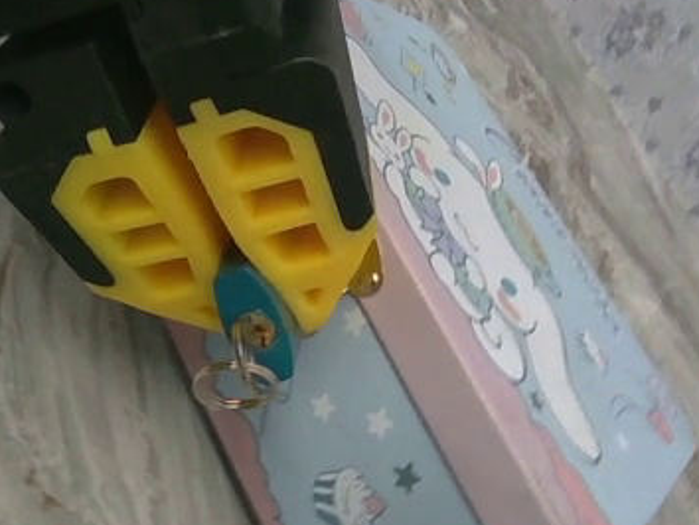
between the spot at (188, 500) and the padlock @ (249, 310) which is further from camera spot at (188, 500)
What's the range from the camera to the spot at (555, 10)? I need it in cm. 67.8
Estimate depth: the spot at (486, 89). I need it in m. 0.486
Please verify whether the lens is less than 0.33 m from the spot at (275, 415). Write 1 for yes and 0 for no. 1
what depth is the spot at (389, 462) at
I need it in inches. 7.2
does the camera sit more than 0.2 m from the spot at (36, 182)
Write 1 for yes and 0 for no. 0
